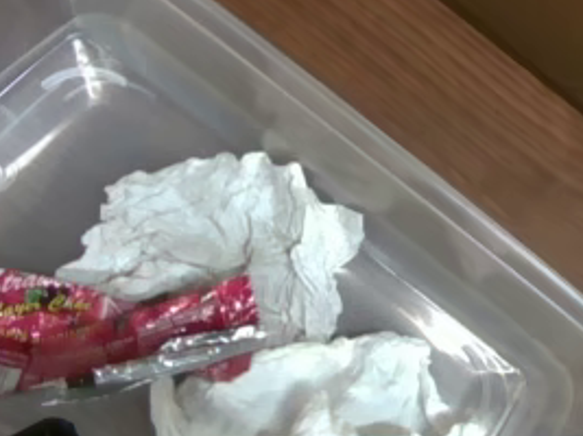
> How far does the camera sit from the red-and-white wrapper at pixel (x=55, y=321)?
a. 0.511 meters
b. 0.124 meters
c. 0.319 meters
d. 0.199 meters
c
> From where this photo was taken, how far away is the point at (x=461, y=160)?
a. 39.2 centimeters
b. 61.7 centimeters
a
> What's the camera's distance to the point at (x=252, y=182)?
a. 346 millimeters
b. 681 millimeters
a
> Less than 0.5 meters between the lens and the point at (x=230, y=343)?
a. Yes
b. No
a
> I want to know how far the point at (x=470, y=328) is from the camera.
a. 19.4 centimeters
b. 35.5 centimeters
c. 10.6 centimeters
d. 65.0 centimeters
b
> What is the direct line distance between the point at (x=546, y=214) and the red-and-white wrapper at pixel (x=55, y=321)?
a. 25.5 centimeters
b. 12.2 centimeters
a
